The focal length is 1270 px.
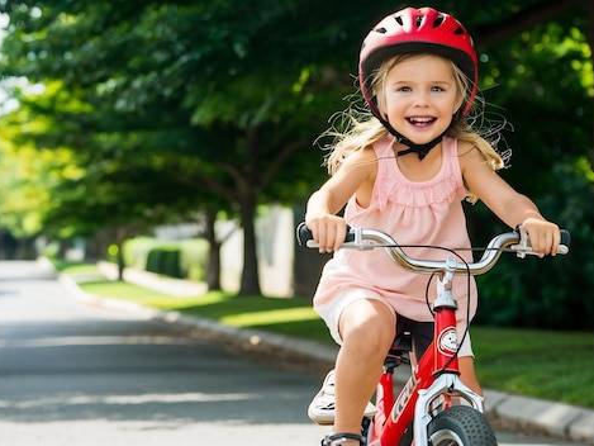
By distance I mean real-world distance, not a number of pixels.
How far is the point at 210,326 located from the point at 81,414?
1242 centimetres

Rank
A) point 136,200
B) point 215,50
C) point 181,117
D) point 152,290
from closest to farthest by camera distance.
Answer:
point 215,50 → point 181,117 → point 136,200 → point 152,290

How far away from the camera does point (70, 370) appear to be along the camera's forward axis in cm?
1414

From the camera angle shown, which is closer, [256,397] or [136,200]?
[256,397]

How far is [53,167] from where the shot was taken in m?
31.9

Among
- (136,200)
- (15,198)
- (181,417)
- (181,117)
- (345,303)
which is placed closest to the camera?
(345,303)

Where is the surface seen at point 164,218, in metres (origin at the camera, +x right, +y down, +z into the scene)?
(-4.31, -0.14, 41.05)

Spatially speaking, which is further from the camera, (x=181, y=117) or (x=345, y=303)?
(x=181, y=117)

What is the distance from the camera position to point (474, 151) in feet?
14.1

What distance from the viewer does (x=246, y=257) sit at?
3033 cm

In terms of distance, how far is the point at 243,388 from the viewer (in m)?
11.8

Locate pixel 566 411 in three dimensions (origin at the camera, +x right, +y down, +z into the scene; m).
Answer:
(1.85, 1.29, 8.65)

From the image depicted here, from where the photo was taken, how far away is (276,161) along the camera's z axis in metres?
28.2

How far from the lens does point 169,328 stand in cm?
2381

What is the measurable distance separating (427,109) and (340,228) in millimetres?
746

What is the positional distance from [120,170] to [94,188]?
5.66ft

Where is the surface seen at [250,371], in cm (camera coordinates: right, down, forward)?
(-51, 161, 1372)

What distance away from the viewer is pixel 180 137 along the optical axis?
24525 millimetres

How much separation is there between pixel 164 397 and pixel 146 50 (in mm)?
3952

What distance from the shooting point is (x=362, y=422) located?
445 cm

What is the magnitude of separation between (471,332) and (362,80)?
40.3 ft

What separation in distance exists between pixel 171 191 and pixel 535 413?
22.7m
